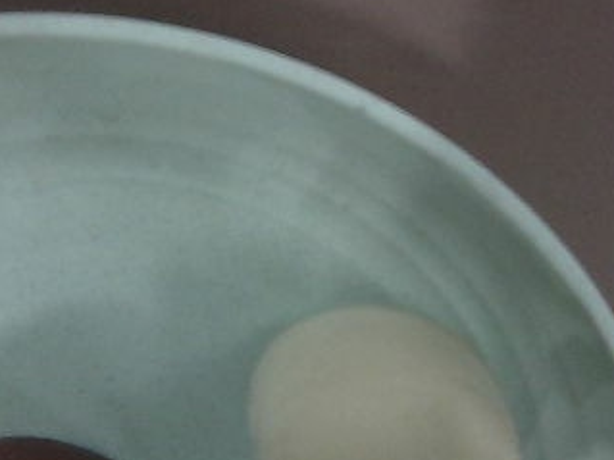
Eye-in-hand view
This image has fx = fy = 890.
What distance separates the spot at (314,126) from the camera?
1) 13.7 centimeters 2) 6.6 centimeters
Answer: 1)
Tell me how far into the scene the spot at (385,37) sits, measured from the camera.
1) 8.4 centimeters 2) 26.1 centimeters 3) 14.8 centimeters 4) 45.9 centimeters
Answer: 3)
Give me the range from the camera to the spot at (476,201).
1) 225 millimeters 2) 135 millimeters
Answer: 2)
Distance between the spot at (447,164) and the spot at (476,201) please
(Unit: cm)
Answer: 0.8 centimeters
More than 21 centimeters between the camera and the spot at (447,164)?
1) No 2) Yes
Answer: 1)
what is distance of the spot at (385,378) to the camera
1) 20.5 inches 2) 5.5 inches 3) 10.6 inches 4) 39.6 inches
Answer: 2)
